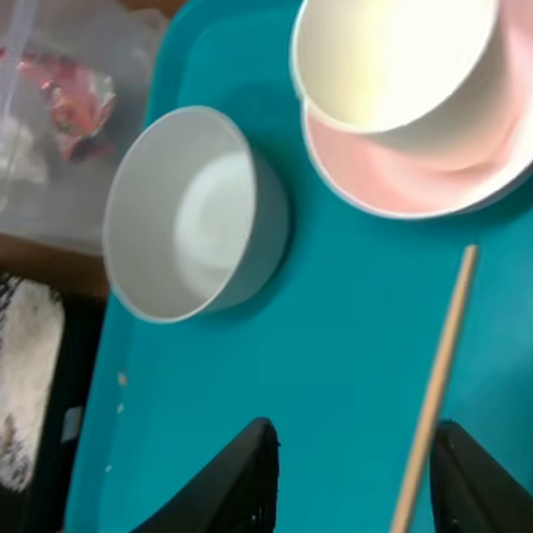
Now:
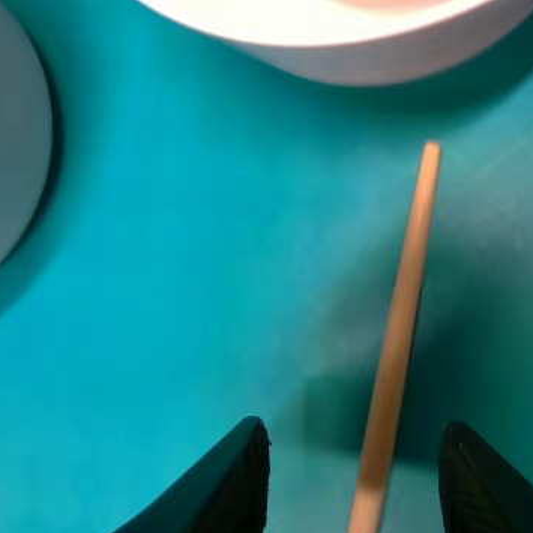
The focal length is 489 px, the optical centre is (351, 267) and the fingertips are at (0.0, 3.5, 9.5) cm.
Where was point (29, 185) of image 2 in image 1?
[278, 249]
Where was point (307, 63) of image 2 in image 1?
[406, 222]
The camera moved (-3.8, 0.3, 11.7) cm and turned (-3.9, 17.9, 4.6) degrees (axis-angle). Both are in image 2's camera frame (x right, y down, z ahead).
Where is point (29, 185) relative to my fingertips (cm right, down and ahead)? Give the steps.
Same point in image 1: (278, 249)
Lens distortion: small
With the camera's turn undone = (278, 249) rotated by (3.9, -17.9, -4.6) degrees = (105, 225)
Shift in x = 105 − 29 = 76 px
Pixels from centre = 105 − 351 = -246 px
Depth = (focal length × move right − pixels from centre × move ahead) ÷ shift = (489 × (-3.8) − (-246) × 11.7) ÷ 76 = (-1858.2 − (-2878.2)) ÷ 76 = 1020 ÷ 76 = 13.4 cm
Right of the camera = (x − centre x) × depth ÷ focal length = (29 − 351) × 13.4 ÷ 489 = -8.8 cm
Down from the camera = (y − centre y) × depth ÷ focal length = (185 − 267) × 13.4 ÷ 489 = -2.2 cm
Offset = (right, down, depth) − fingertips = (-8.8, -2.2, 13.4) − (0.0, 3.5, 9.5) = (-8.8, -5.7, 3.9) cm
Would the fingertips close on that exact spot? no
